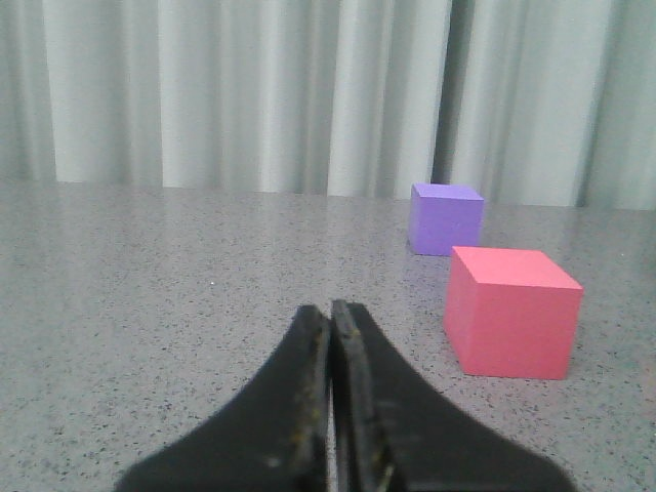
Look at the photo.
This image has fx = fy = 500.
Query: So the gripper opens to 9 centimeters. Is the purple block @ (447, 210) too wide for it? Write 1 for yes and 0 for no.
Result: 0
Query: Is the pinkish-red block @ (514, 302) more than 3.3 centimeters wide? Write 1 for yes and 0 for no.
Result: 1
Query: to bring the pinkish-red block @ (514, 302) to the purple block @ (447, 210), closer to camera or farther from camera?
Result: Farther
Query: Which way, up or down in the image, would the purple block @ (447, 210) have to slide to end up at the pinkish-red block @ (514, 302)?
Result: Down
